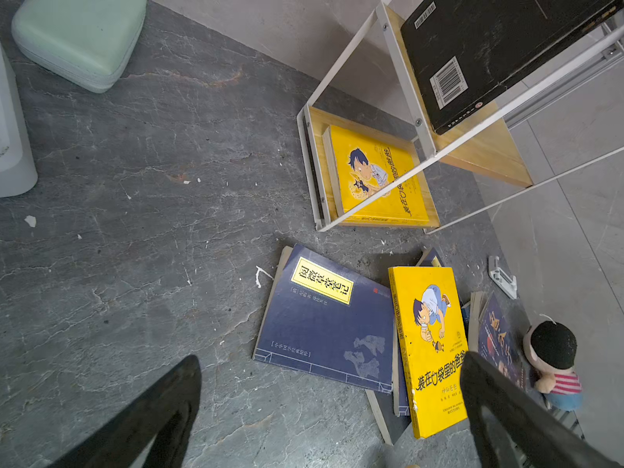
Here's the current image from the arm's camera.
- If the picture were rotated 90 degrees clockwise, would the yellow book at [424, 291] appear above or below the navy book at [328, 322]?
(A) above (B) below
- B
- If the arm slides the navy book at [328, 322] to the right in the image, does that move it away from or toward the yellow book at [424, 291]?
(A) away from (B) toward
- B
